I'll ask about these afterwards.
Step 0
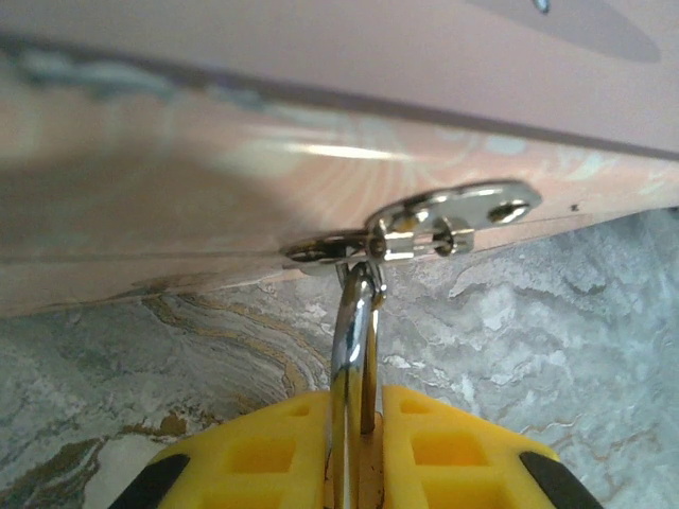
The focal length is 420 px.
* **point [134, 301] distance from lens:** 0.094 m
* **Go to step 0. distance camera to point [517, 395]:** 0.159 m
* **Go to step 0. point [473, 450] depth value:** 0.069 m
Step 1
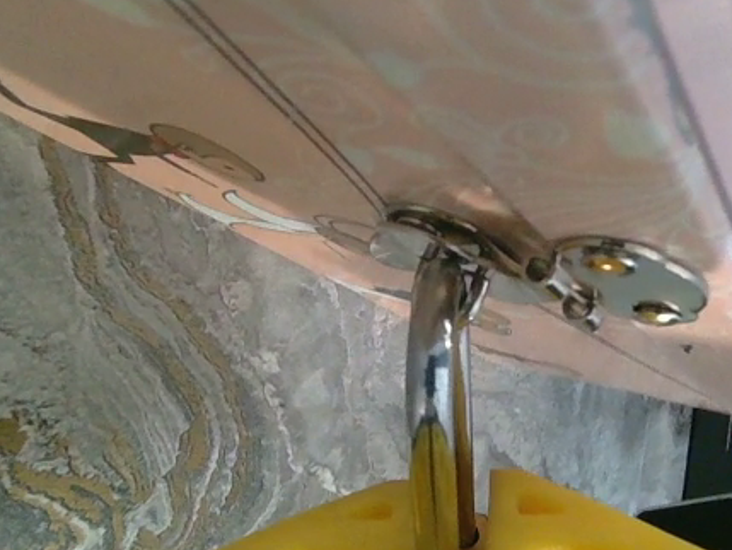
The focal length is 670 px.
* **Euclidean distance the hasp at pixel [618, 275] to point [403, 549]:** 0.036 m
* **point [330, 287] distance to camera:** 0.140 m
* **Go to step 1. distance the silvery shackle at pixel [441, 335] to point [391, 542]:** 0.023 m
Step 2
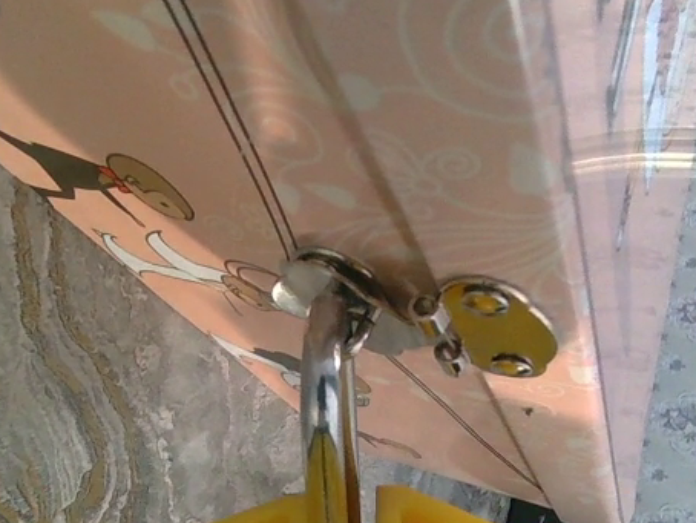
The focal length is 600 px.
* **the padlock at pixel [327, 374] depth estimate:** 0.066 m
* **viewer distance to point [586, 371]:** 0.080 m
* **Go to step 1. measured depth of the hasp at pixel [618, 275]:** 0.067 m
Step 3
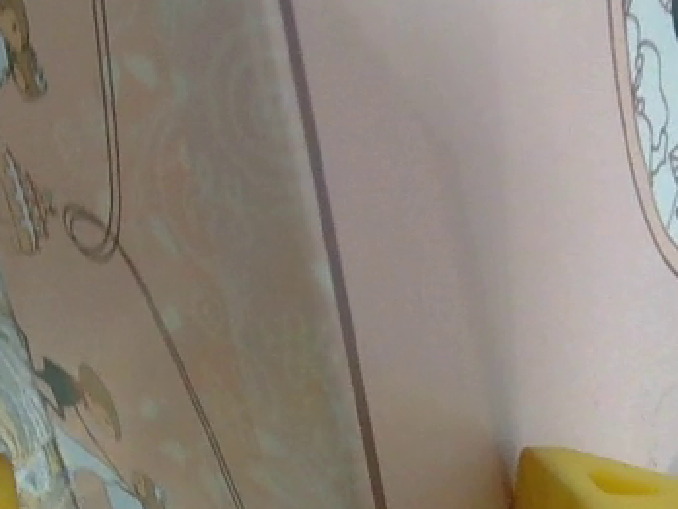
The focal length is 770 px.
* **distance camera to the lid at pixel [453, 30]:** 0.078 m
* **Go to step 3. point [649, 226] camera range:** 0.120 m
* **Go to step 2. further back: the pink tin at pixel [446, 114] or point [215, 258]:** point [215, 258]
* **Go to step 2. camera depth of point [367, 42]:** 0.045 m
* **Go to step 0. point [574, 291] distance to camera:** 0.200 m
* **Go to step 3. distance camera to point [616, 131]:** 0.108 m
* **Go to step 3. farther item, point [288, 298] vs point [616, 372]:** point [616, 372]
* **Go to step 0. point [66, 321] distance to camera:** 0.086 m
